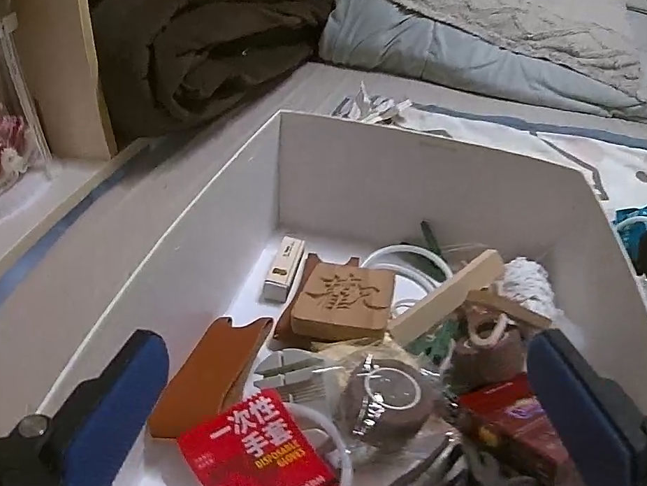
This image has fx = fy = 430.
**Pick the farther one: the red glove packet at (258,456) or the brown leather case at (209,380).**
the brown leather case

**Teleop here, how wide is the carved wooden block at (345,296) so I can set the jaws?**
66 mm

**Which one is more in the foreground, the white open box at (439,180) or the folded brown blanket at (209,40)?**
the white open box

